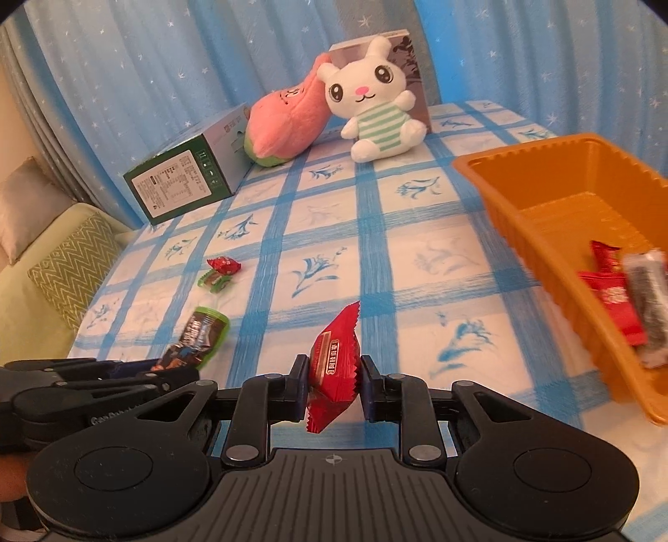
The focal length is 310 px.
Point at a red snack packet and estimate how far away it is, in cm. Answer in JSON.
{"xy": [335, 352], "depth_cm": 12.8}
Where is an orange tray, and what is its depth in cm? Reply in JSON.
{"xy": [557, 194], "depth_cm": 26.8}
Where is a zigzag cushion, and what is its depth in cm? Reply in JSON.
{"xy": [70, 275], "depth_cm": 85.8}
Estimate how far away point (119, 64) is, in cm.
64.9
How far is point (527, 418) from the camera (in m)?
0.064
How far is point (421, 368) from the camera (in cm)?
20.7
